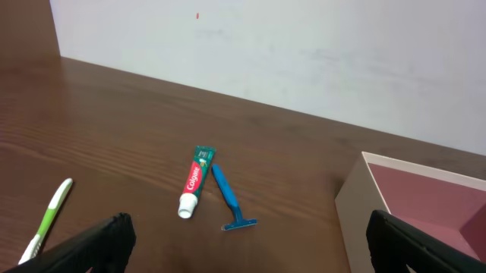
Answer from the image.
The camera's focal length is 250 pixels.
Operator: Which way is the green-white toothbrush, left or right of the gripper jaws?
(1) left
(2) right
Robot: 1
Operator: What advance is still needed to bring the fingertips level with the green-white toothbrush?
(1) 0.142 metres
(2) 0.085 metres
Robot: 1
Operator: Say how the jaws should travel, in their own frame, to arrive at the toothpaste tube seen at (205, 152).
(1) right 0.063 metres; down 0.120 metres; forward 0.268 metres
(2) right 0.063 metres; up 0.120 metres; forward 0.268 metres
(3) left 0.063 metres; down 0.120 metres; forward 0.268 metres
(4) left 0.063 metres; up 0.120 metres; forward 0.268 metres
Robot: 3
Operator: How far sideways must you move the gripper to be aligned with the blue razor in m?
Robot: Left 0.004 metres
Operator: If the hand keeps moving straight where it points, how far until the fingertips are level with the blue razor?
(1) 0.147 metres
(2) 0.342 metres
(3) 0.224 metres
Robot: 1
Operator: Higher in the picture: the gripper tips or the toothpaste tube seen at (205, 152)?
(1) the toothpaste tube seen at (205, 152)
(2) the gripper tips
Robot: 1
